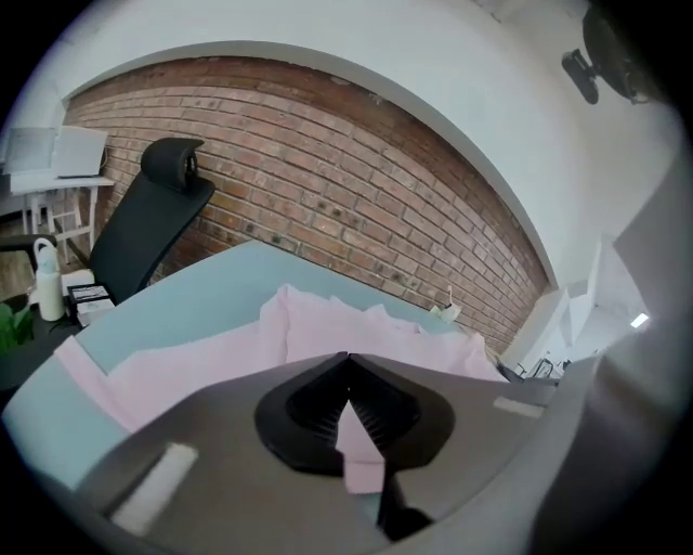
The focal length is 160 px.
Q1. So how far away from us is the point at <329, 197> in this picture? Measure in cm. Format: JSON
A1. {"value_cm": 54.5}

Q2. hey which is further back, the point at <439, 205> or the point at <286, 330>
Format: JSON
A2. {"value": "point at <439, 205>"}

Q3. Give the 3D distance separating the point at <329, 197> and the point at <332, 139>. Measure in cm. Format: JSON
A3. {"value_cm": 21.4}

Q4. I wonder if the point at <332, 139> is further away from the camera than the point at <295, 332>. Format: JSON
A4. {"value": true}

